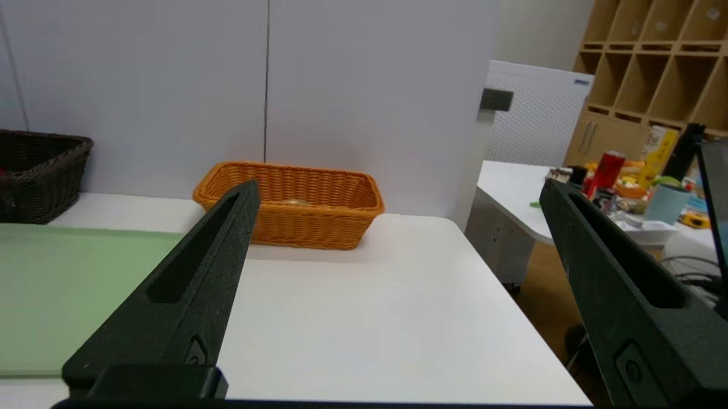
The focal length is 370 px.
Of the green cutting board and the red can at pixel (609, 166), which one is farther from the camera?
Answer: The red can.
